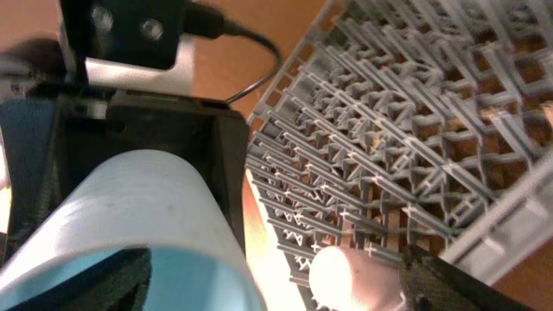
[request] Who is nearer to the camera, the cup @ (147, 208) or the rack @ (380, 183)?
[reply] the cup
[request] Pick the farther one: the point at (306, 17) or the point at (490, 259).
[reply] the point at (306, 17)
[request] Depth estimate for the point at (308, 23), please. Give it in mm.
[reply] about 808 millimeters
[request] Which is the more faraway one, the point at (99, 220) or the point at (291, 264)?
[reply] the point at (291, 264)
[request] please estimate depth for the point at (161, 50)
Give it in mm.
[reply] about 132 millimeters
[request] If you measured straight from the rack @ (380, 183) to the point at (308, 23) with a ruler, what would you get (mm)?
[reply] about 597 millimeters
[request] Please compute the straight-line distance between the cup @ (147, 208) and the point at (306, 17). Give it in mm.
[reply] about 835 millimeters
